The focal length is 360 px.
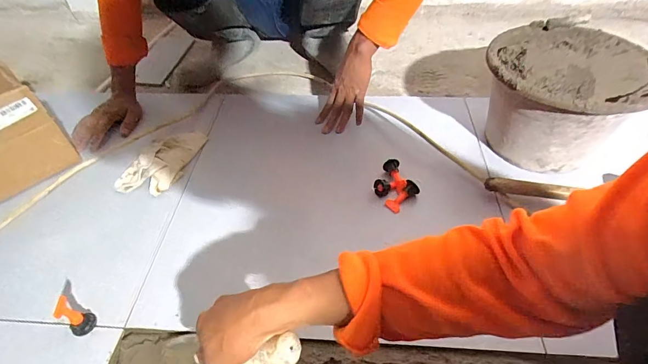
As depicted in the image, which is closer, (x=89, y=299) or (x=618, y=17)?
(x=89, y=299)

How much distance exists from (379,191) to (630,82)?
44.8 centimetres

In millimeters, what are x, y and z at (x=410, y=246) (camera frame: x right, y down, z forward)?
(81, 61, 339)

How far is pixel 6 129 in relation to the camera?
2.214 feet

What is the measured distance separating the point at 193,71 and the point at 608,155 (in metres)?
1.070

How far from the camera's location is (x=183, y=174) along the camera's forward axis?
0.741 meters

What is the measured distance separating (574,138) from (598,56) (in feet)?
0.489

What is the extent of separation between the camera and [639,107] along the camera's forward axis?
1.823ft

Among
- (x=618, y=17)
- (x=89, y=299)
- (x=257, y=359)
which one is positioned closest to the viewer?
(x=257, y=359)

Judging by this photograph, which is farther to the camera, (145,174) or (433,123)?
(433,123)

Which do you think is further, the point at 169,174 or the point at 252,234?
the point at 169,174

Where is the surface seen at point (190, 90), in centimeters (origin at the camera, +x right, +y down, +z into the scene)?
(-38.1, -26.0, 103.5)

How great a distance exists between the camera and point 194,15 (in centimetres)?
87.9

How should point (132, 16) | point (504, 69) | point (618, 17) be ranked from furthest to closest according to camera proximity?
point (618, 17)
point (132, 16)
point (504, 69)

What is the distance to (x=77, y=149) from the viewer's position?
790mm

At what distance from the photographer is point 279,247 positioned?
63.4 cm

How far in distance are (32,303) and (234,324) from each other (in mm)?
440

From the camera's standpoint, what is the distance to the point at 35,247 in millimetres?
629

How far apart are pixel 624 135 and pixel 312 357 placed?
850 millimetres

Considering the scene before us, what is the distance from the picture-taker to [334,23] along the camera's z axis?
2.999 feet

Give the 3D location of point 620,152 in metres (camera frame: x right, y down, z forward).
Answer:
(0.697, -0.069, 0.854)

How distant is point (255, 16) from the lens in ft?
3.362

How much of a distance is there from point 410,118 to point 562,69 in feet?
1.036
